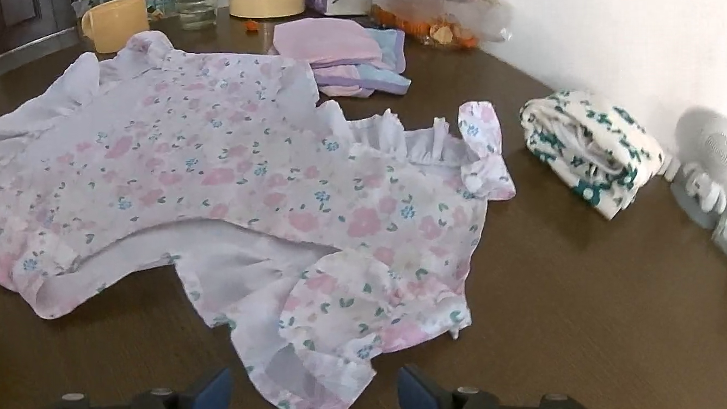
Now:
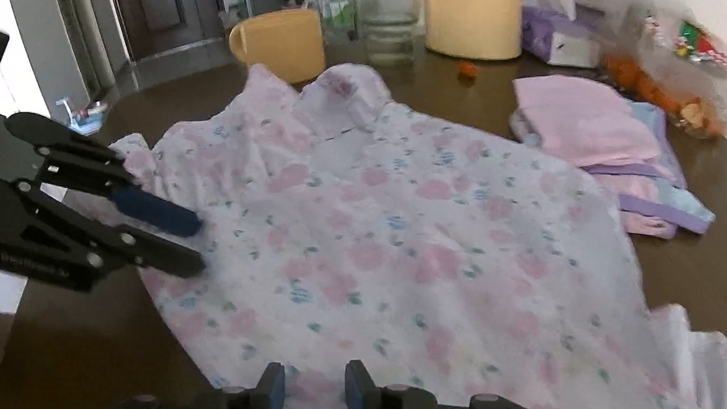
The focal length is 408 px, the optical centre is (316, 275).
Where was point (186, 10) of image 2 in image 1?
[41, 2]
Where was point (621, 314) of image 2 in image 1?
[299, 125]
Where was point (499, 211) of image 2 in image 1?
[235, 94]
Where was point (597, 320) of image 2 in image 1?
[282, 129]
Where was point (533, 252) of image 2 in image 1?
[250, 108]
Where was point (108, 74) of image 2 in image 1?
out of view
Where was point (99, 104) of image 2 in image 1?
out of view
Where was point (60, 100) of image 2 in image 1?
out of view
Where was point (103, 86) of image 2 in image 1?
out of view
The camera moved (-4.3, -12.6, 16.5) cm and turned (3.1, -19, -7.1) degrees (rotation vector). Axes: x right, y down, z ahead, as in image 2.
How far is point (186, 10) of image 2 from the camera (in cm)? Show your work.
Same point in image 1: (41, 2)
Lens distortion: too large to triangulate
Depth ≈ 356.2 cm
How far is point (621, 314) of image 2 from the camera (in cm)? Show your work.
Same point in image 1: (299, 125)
Lens distortion: too large to triangulate
Depth ≈ 16.3 cm
